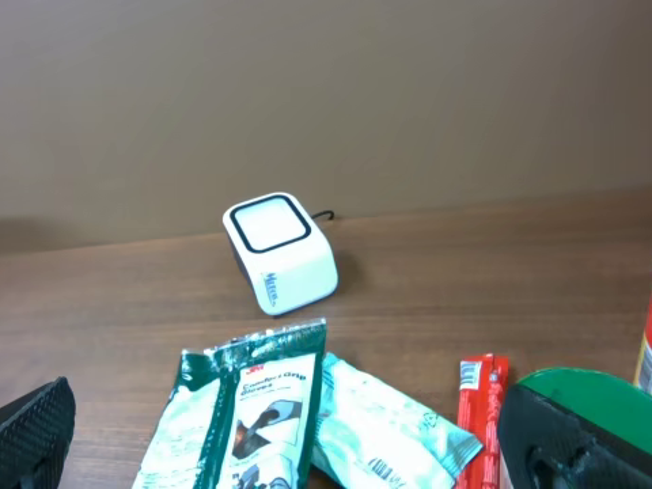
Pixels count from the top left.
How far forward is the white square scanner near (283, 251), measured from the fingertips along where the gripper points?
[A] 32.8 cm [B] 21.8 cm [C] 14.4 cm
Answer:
[A]
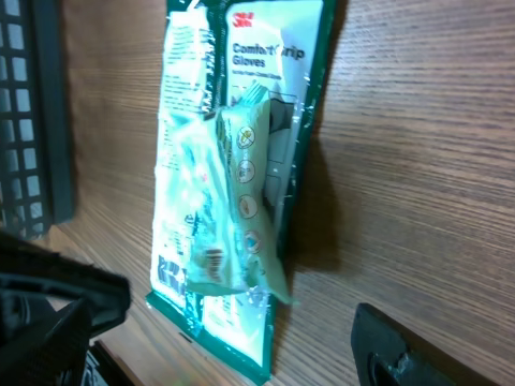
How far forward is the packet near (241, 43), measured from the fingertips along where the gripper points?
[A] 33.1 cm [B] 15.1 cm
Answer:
[B]
